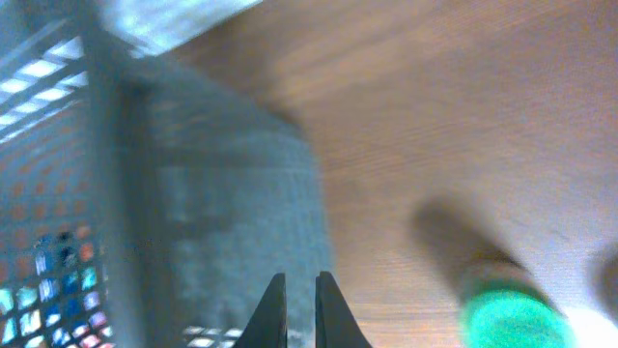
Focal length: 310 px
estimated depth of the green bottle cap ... 22.2 centimetres
